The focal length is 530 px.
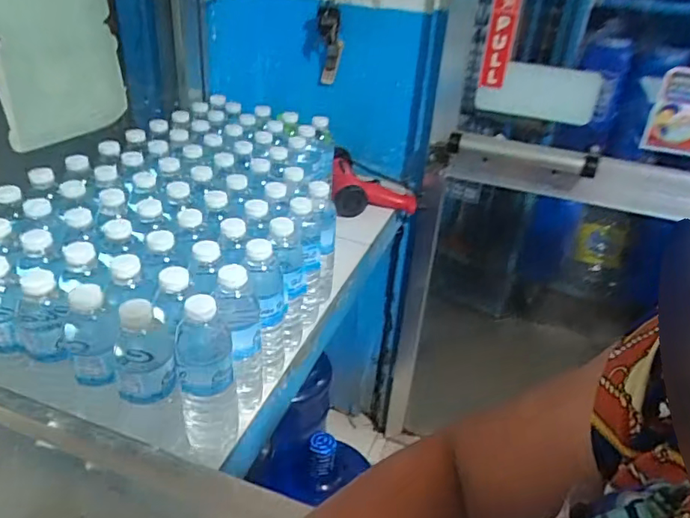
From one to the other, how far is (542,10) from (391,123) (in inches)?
43.56

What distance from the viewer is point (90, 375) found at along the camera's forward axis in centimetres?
55.9

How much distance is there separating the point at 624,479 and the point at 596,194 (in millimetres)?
916

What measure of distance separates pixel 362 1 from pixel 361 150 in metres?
0.315

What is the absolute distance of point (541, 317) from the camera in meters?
2.385

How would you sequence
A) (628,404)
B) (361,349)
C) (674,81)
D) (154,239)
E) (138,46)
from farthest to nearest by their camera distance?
(361,349)
(138,46)
(674,81)
(154,239)
(628,404)

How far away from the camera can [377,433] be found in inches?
67.55

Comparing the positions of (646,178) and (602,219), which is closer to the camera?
(646,178)

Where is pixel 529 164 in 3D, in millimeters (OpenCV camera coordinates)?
(386, -198, 1112)

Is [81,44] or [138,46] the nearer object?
[81,44]

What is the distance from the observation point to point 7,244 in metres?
0.654

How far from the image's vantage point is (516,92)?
106.6 cm

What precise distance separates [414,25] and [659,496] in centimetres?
103.1

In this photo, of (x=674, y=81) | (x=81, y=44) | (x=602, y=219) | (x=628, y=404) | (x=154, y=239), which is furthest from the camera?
(x=602, y=219)

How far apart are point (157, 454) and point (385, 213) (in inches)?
28.85

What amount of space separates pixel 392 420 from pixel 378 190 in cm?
85.2

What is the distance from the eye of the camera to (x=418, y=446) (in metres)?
0.424

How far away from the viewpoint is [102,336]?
1.871ft

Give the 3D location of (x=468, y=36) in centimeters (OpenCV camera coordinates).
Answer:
(27.7, -49.9, 119.0)

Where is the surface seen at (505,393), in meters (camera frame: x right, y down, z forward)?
(0.730, 0.611, 2.414)

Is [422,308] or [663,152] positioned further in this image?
[422,308]

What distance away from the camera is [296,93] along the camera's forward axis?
1225 mm

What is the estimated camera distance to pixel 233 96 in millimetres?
1258
